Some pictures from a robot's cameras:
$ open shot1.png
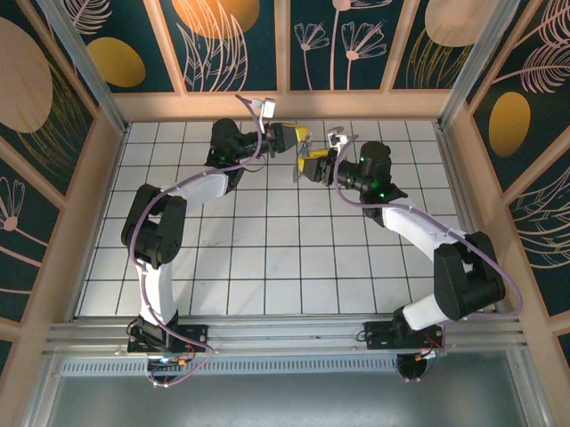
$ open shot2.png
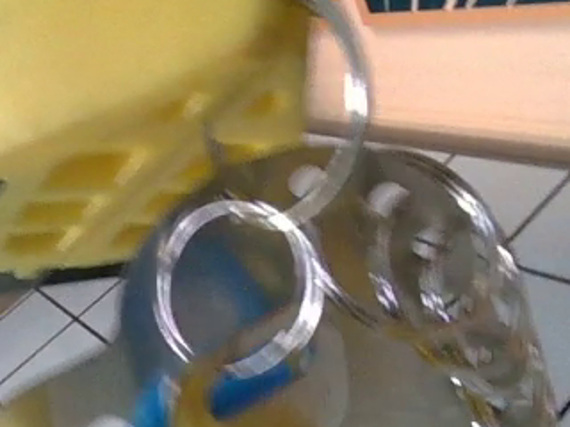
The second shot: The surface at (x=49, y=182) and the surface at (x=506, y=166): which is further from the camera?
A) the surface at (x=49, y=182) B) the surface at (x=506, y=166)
B) the surface at (x=506, y=166)
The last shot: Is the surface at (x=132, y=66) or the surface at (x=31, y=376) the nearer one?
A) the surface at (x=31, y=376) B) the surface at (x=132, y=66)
B) the surface at (x=132, y=66)
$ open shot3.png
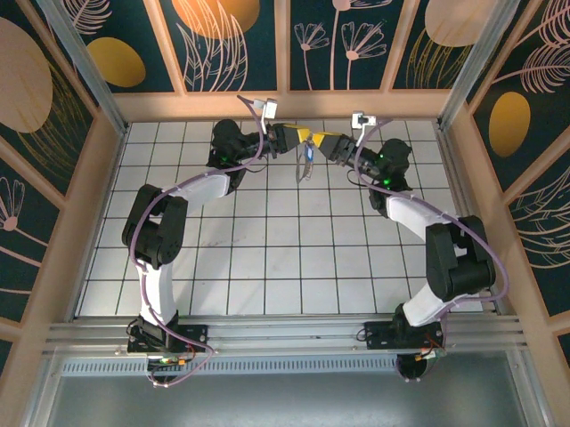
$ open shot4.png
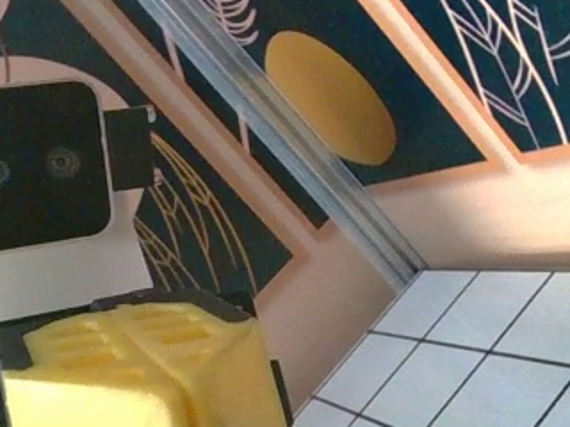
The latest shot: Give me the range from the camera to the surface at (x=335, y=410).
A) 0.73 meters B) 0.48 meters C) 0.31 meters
A) 0.73 meters
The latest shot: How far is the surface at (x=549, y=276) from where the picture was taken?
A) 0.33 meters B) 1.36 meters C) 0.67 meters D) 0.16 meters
C) 0.67 meters
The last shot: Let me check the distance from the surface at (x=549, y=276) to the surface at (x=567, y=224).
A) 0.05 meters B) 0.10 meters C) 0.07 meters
A) 0.05 meters
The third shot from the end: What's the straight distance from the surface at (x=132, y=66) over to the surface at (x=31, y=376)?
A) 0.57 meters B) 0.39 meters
A) 0.57 meters
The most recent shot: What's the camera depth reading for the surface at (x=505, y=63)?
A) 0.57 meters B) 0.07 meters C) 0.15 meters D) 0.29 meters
A) 0.57 meters
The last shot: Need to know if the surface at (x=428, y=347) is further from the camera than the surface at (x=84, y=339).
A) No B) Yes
B) Yes
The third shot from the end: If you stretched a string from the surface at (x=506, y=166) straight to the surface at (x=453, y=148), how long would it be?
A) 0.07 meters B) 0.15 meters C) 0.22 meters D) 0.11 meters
A) 0.07 meters
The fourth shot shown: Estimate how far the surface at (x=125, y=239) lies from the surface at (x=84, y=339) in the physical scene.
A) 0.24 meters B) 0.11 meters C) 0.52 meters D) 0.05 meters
D) 0.05 meters
